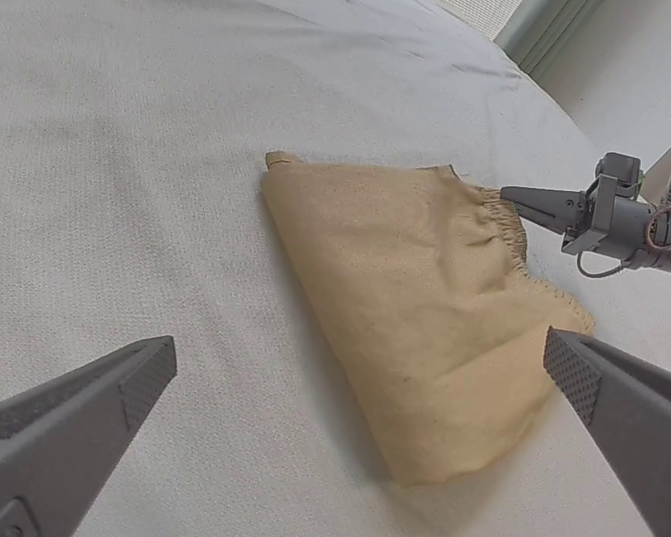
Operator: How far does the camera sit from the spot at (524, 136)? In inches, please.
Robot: It's roughly 26.0 in from the lens.
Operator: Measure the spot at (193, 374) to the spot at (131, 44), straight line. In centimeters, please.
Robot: Straight line: 28.0 cm.
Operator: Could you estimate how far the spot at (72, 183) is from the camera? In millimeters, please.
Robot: The spot at (72, 183) sits about 209 mm away.
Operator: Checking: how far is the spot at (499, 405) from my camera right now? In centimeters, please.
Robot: Estimated at 19.4 cm.
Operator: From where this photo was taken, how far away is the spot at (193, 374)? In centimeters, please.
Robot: Depth: 19.8 cm.
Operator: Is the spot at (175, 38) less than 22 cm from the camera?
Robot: No
